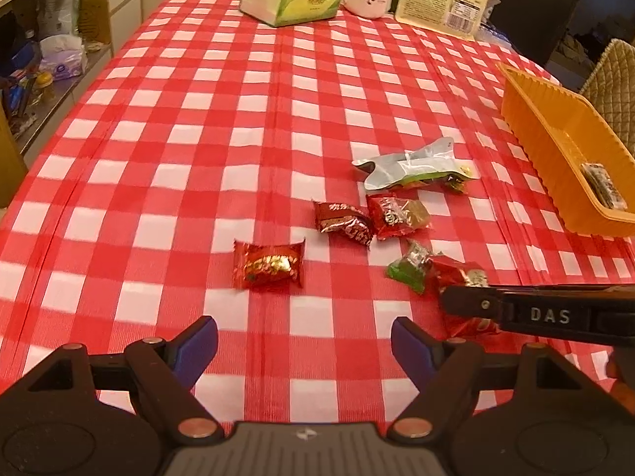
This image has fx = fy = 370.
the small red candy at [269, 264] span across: 2.7 centimetres
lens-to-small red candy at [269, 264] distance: 22.9 centimetres
